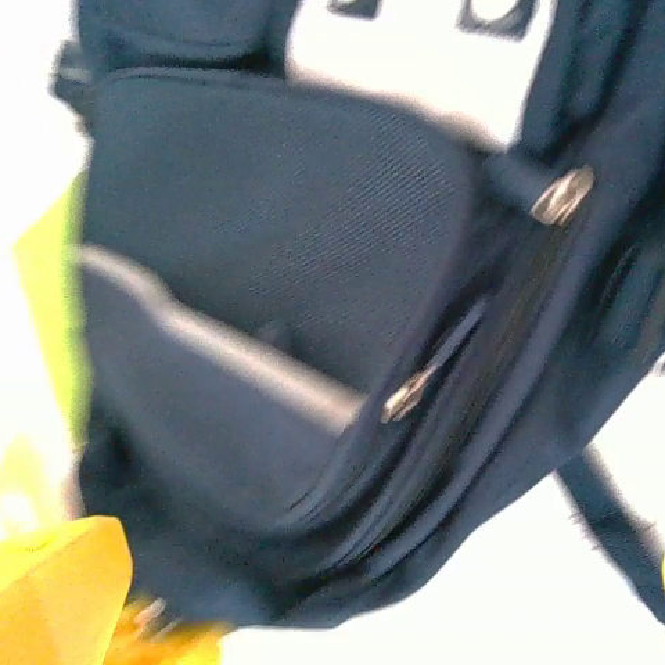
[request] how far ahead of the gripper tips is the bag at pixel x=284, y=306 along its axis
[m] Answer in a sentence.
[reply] Only counting the approach direction, the bag at pixel x=284, y=306 is forward of the fingertip plane by 0.127 m.
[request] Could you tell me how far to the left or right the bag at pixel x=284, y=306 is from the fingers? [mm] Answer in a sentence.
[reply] Compared with the fingertips, the bag at pixel x=284, y=306 sits off to the side by 44 mm left.
